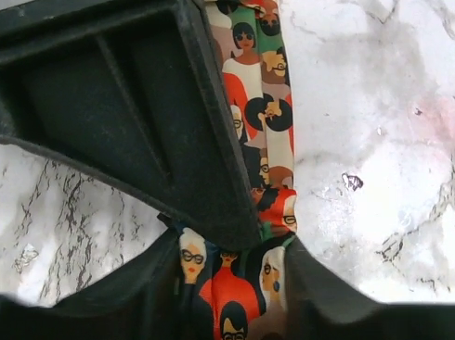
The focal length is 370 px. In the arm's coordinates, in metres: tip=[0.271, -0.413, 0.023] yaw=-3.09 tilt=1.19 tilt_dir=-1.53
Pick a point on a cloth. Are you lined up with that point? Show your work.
Cloth: pixel (234, 307)
Spot straight below the gripper: (234, 237)
Offset right in the image ≈ 0.001 m
Offset up in the image ≈ -0.027 m
Image right, in the arm's axes = (cos(yaw), sin(yaw)) = (cos(-3.09), sin(-3.09)) = (-0.999, -0.052)
Image up, in the arm's axes = (-sin(yaw), cos(yaw)) = (0.052, -0.999)
Move = offset right × image right + offset up × image up = 0.001 × (-0.999, -0.052) + (-0.027) × (0.052, -0.999) = (-0.002, 0.027) m
Target = tip + move = (0.271, -0.413) + (-0.002, 0.027) = (0.269, -0.386) m
Distance to move = √((-0.002)² + 0.027²) = 0.027 m
Lined up (within 0.02 m)? 0.027 ≥ 0.02, so no
